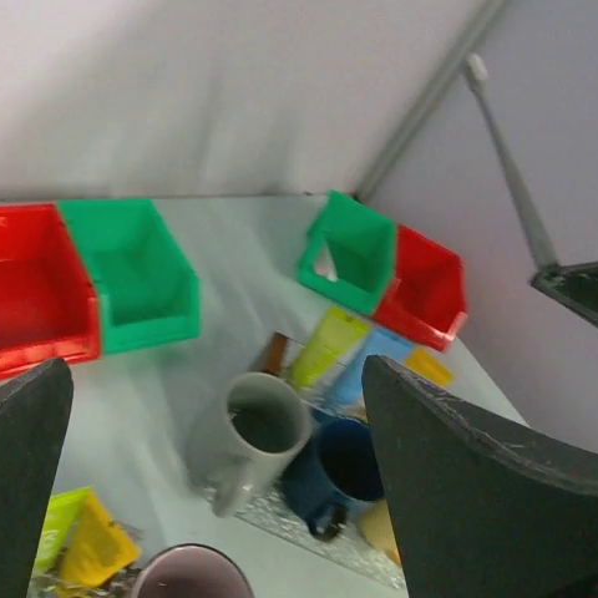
Could you estimate how far the grey mug at (269, 408) is from the fingertips of the gripper (mm)? Return JSON.
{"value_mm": 425}
Could you estimate how far the purple mug at (188, 572) is from the fingertips of the gripper (mm)? Return JSON.
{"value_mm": 312}
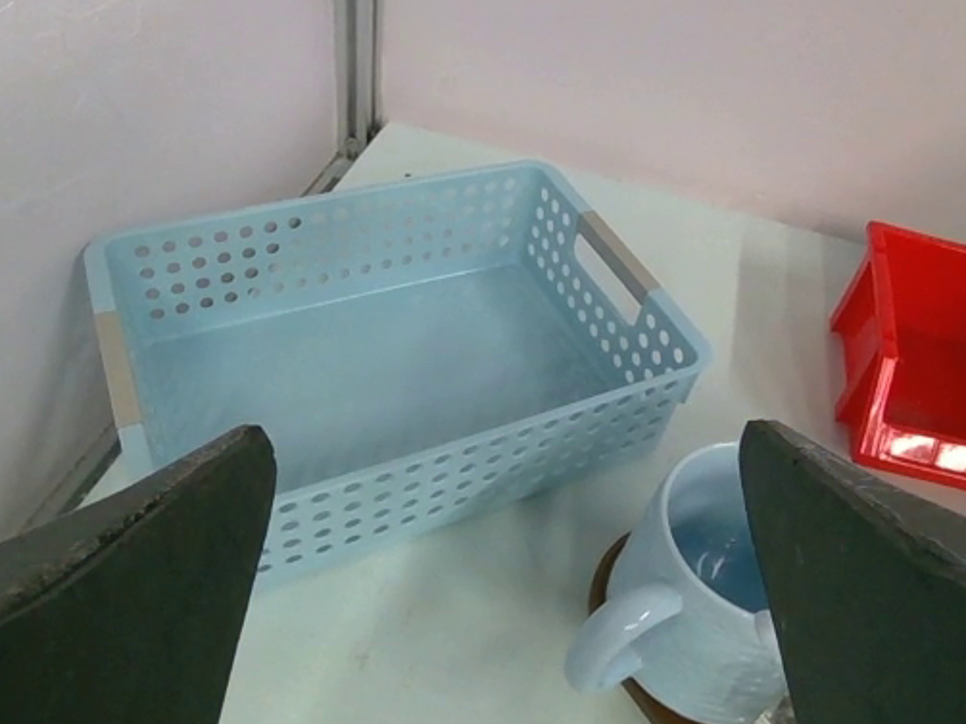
Could you estimate how far the light blue mug at (678, 634) is from the fingertips of the gripper (mm)? Return JSON.
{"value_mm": 220}
Could you estimate how far the light blue perforated plastic basket at (379, 319) is from the fingertips of the gripper (mm)? Return JSON.
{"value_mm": 421}
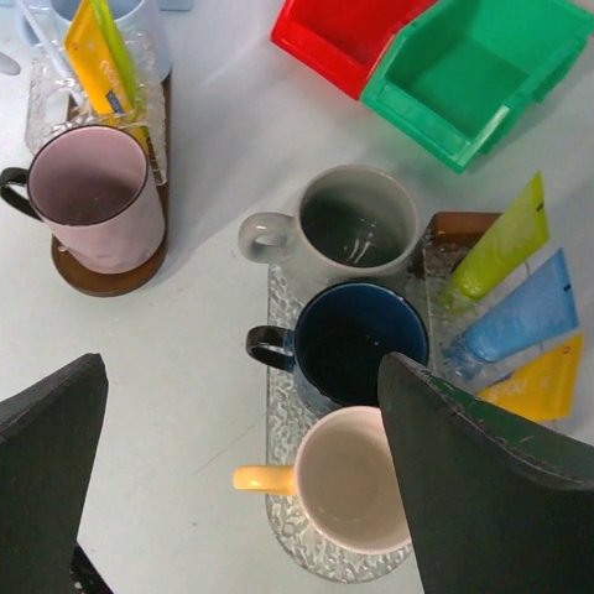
Could you estimate how far the yellow handle at (269, 479) is from the fingertips of the gripper (mm)? Return JSON.
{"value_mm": 180}
Could you estimate how far the pink mug at (93, 201) is from the fingertips of the gripper (mm)? Return JSON.
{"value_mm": 341}
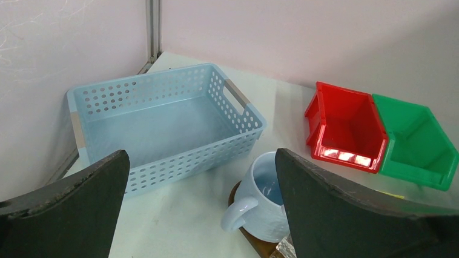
Could you estimate how far the light blue ceramic mug at (256, 212) is from the fingertips of the gripper (mm)? Return JSON.
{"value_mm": 215}
Could you estimate how far the light blue perforated plastic basket at (163, 115) is from the fingertips of the gripper (mm)? Return JSON.
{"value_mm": 413}
